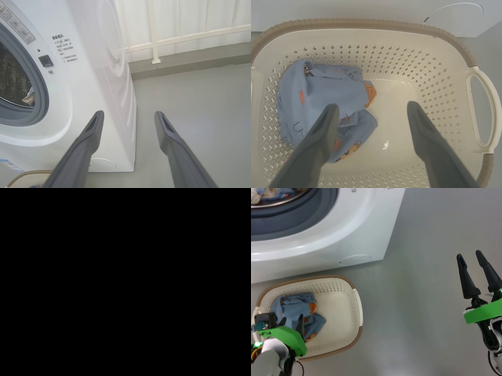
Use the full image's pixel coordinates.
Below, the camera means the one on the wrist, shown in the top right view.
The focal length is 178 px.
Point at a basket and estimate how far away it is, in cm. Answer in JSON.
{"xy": [363, 23], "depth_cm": 23.5}
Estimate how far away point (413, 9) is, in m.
0.30
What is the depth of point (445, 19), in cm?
33.2
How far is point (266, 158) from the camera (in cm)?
22.8
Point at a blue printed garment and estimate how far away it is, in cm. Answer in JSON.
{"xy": [320, 94], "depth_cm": 22.5}
